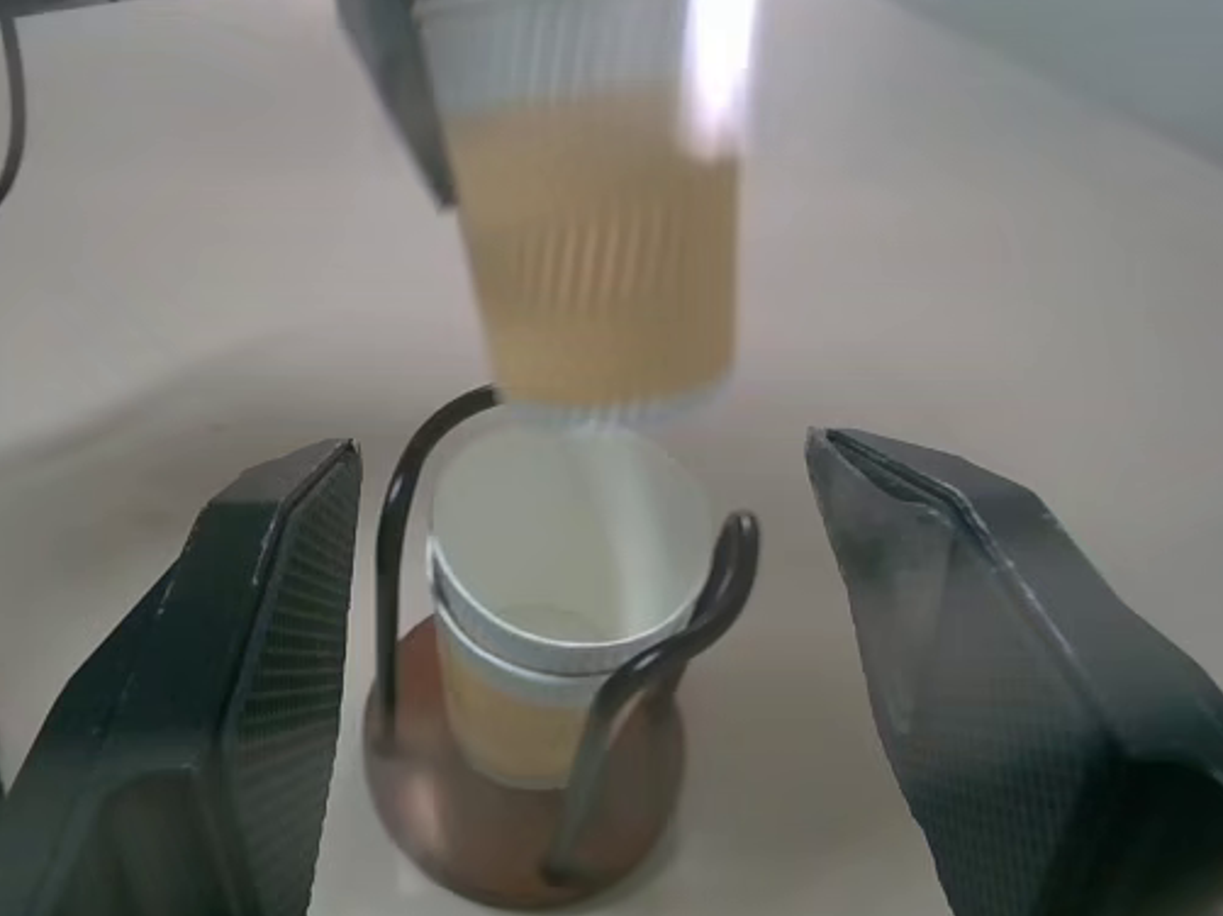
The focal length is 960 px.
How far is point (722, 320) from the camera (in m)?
0.205
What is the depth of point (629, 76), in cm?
17.0
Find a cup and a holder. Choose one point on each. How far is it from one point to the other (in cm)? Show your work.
Cup: at (590, 86), depth ~ 17.1 cm
Holder: at (507, 849), depth ~ 28.3 cm
Difference across the image ~ 19.2 cm
Depth difference = 28.3 - 17.1 = 11.2 cm
Total distance = sqrt(difference across the image**2 + depth difference**2) = sqrt(19.2**2 + 11.2**2) = 22.2 cm
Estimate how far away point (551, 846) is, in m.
0.271
